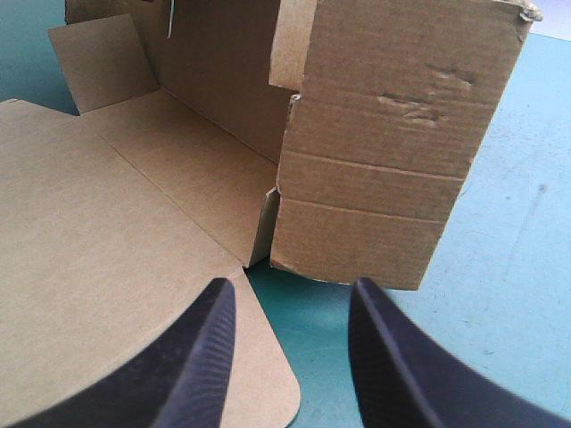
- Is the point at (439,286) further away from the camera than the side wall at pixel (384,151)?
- yes
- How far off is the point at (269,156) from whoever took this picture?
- about 42.9 cm
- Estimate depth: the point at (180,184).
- about 39.7 cm
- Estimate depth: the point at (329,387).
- about 26.4 cm
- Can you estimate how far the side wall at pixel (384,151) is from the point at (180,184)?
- about 22.4 cm
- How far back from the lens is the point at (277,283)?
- about 32.0 cm
